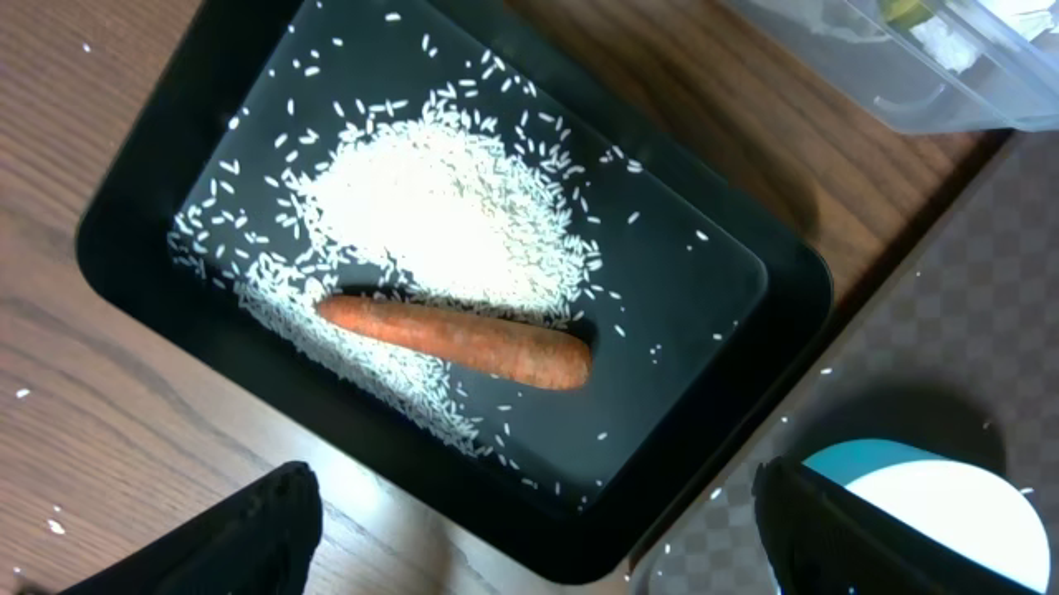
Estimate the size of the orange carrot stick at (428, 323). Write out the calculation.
Real size: about 12.4 cm
Edge pixels: (331, 296), (591, 370)
Size in pixels = sqrt((591 - 331)^2 + (370 - 296)^2) = 270 px
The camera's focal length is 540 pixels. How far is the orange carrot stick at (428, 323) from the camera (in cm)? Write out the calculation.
Distance = focal length * real size / size in pixels = 540 * 12.4 / 270 = 24.8 cm
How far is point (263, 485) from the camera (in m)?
0.08
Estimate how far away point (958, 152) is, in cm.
24.9
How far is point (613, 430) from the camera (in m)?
0.27
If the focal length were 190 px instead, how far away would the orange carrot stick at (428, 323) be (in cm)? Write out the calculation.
Distance = focal length * real size / size in pixels = 190 * 12.4 / 270 = 8.7 cm
